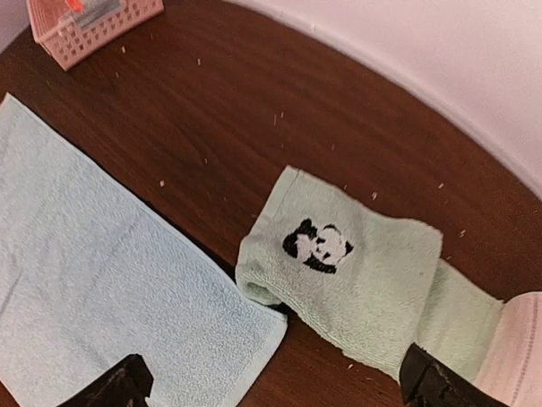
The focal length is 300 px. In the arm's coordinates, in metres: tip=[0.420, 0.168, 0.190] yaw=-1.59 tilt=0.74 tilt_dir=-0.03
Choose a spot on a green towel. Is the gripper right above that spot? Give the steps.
Green towel: at (352, 268)
Where the gripper would land: (276, 337)
Error right in the picture ≈ 0.069 m
Error up in the picture ≈ 0.059 m
Picture right, in the arm's axes = (cos(yaw), sin(yaw)) = (cos(-1.59), sin(-1.59)) = (-0.019, -1.000)
Picture up, in the arm's axes = (-sin(yaw), cos(yaw)) = (1.000, -0.019)
Move = error right × picture right + error up × picture up = 0.069 × (-0.019, -1.000) + 0.059 × (1.000, -0.019) = (0.058, -0.070) m
Target = tip + move = (0.420, 0.168) + (0.058, -0.070) = (0.478, 0.098) m
Distance to move = √(0.058² + (-0.070)²) = 0.091 m
Lined up (within 0.02 m)? 0.091 ≥ 0.02, so no
